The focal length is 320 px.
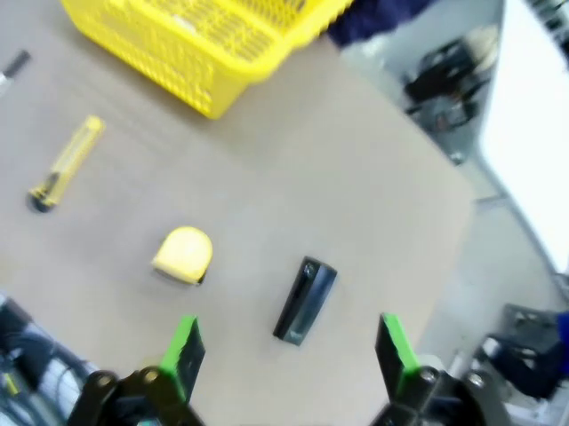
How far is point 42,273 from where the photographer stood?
322 mm

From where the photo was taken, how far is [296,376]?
41.9 centimetres

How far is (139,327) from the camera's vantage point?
359mm

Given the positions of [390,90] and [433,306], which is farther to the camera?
[390,90]

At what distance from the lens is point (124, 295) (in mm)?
357

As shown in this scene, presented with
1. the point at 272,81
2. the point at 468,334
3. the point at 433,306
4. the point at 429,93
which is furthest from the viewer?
the point at 468,334

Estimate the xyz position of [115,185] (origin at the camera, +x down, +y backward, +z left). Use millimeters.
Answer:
(-44, -366, 213)

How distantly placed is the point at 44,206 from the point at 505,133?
3.224 feet

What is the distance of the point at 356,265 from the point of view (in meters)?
0.466

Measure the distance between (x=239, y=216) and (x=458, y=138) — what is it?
125.3 centimetres

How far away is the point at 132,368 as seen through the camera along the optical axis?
1.145 feet

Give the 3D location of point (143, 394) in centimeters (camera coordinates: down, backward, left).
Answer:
(5.2, -8.1, 4.3)

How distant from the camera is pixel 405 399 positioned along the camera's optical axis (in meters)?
0.081

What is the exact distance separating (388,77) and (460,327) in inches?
64.41

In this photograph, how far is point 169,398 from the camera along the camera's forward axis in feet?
0.261

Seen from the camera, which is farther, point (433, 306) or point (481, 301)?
point (481, 301)

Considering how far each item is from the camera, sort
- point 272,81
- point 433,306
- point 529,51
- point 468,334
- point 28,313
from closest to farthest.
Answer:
point 28,313 < point 272,81 < point 433,306 < point 529,51 < point 468,334

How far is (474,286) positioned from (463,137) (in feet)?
3.624

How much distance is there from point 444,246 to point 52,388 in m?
0.758

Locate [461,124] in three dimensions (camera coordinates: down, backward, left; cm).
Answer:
(-43.6, -126.3, -80.1)

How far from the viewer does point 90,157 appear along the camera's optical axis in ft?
1.170

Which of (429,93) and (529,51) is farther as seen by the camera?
(429,93)

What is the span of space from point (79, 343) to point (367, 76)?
1830 millimetres
